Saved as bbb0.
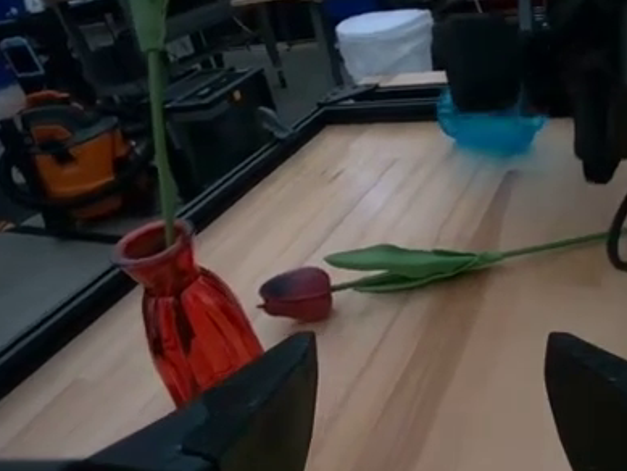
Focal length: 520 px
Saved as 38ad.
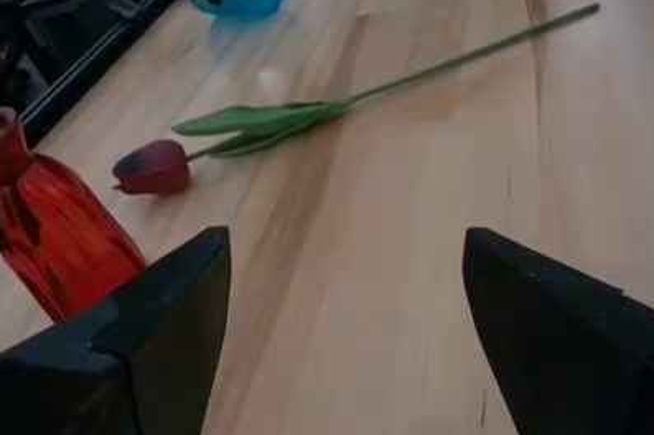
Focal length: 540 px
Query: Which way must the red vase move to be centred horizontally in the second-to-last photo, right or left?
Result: right
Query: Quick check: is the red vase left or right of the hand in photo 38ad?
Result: left
